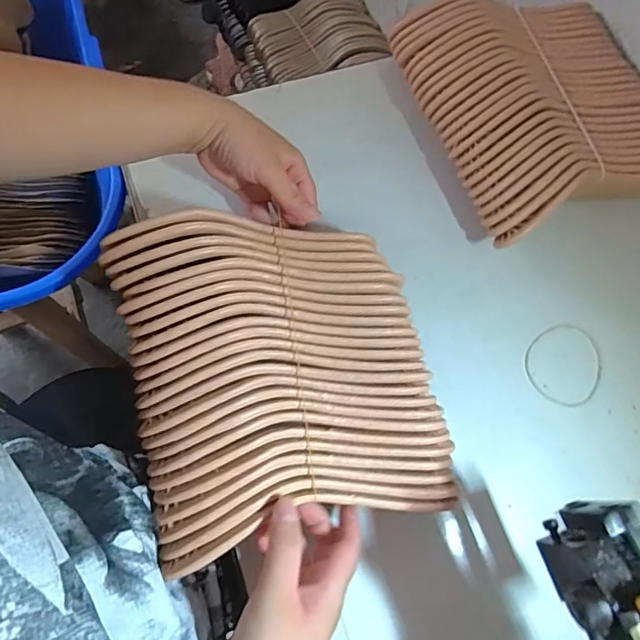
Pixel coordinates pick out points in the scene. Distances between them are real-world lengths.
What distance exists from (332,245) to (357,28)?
717mm

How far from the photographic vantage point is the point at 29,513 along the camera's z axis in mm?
225

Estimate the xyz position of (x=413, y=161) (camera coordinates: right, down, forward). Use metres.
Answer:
(0.097, -0.166, 0.535)

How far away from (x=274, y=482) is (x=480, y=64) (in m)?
0.407

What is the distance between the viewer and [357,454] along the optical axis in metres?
0.385

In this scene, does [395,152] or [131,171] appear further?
[395,152]

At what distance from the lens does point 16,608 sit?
19.7 centimetres

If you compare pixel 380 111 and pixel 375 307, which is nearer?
pixel 375 307

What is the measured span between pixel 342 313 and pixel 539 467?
0.210m

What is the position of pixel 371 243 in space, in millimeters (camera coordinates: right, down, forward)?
(43, -65, 435)

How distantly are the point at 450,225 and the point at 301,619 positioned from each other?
0.372 m

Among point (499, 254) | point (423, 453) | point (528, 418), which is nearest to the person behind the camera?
point (423, 453)

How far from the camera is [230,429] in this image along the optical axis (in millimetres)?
361

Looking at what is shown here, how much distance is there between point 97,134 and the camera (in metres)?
0.361

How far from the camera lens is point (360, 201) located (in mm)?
510

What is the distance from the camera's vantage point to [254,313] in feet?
1.299

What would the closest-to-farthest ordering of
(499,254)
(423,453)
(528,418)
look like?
(423,453) → (528,418) → (499,254)

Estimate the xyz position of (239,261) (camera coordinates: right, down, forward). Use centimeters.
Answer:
(-6.5, -4.7, 40.4)

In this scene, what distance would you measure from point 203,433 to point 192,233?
0.157 m

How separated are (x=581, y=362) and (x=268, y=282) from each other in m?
0.293

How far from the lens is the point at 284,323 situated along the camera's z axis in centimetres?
40.4

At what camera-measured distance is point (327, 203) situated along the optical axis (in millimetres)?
503

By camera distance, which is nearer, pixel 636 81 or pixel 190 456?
pixel 190 456
